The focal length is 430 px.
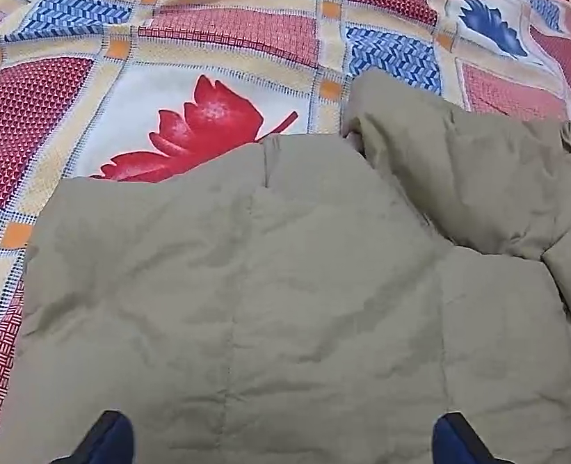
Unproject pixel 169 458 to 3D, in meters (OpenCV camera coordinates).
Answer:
(-0.043, 0.082, 0.138)

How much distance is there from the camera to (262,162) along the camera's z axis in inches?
9.47

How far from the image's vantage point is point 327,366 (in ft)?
0.56

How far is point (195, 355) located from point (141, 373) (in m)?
0.02

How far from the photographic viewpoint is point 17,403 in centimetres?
13.8

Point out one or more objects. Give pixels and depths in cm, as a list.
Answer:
- khaki padded jacket [277, 311]: 18.1 cm

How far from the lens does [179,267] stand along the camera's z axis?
18.4cm

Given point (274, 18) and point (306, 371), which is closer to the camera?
point (306, 371)

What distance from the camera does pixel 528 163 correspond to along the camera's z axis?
26.2 centimetres

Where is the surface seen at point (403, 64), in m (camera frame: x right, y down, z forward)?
(0.110, -0.161, 0.375)

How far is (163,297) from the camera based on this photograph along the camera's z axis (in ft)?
0.58

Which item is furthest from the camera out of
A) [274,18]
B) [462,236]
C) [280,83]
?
[274,18]

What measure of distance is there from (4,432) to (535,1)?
2.655 ft

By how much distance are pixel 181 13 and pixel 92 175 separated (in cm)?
19.3

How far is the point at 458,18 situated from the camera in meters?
0.42

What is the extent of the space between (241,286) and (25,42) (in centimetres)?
30.8

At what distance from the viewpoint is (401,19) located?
0.39 metres

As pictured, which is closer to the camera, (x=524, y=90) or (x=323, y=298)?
(x=323, y=298)
